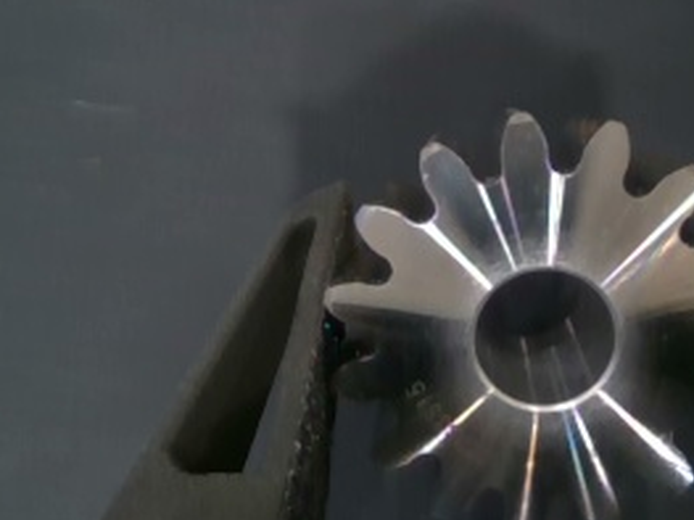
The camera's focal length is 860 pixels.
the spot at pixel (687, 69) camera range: 15.6cm
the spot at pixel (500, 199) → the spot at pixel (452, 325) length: 1.5cm
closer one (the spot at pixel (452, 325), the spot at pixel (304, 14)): The spot at pixel (452, 325)
